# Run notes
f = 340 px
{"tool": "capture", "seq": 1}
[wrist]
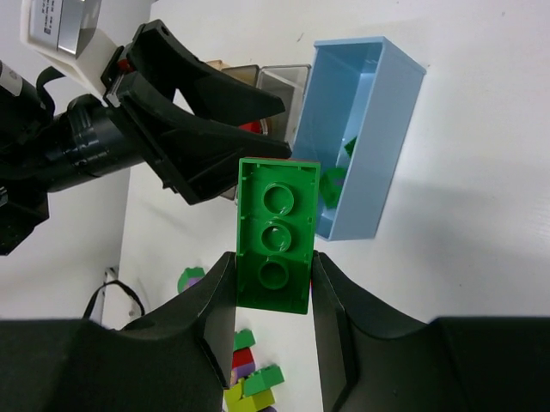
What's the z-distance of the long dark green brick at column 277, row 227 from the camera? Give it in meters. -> 0.135
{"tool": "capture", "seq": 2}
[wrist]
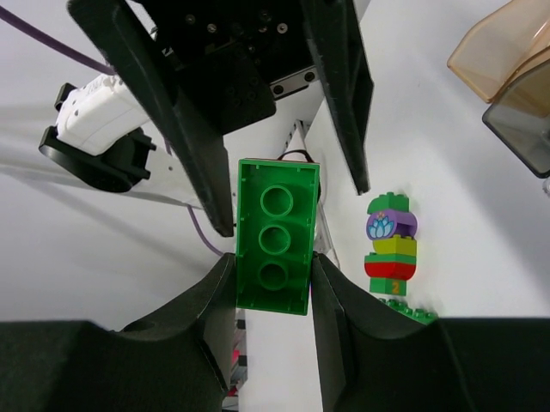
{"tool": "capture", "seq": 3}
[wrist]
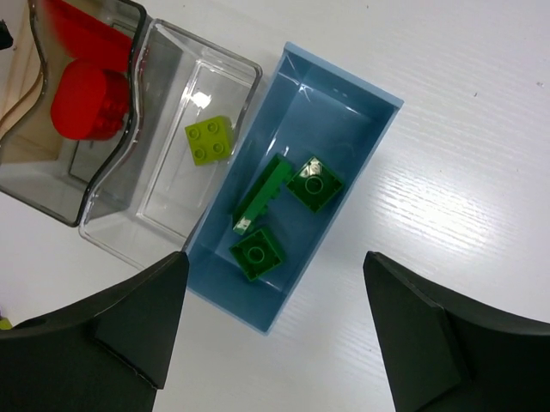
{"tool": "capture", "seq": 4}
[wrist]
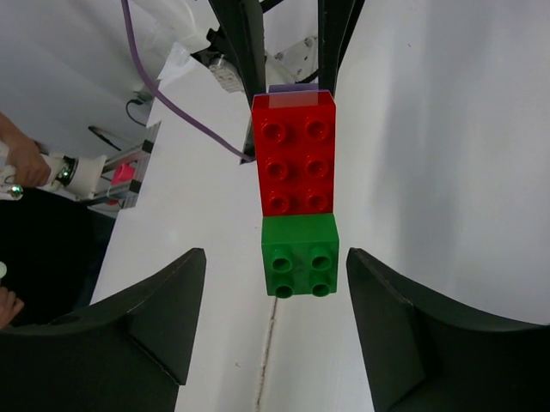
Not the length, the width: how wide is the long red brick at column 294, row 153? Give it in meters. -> 0.031
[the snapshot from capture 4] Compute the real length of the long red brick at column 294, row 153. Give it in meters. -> 0.051
